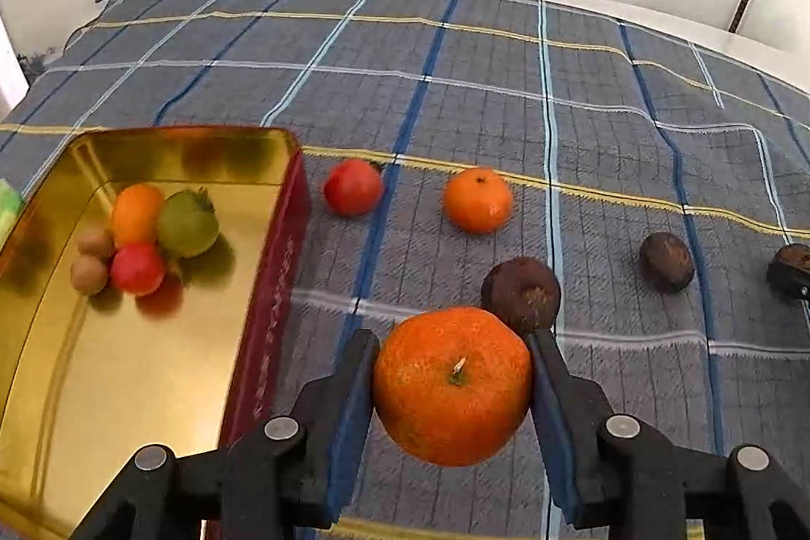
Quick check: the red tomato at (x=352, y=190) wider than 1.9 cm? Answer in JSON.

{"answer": true}

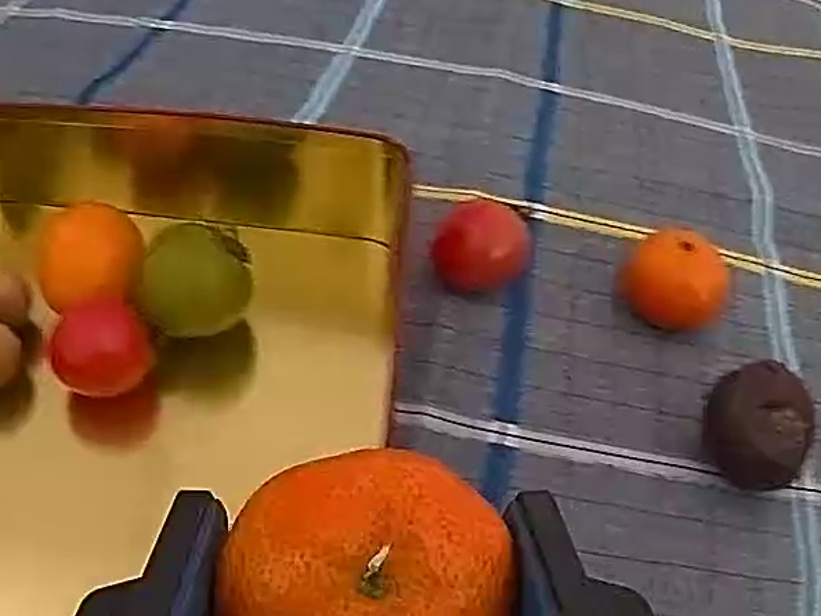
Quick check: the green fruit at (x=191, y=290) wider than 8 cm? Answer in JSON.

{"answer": false}

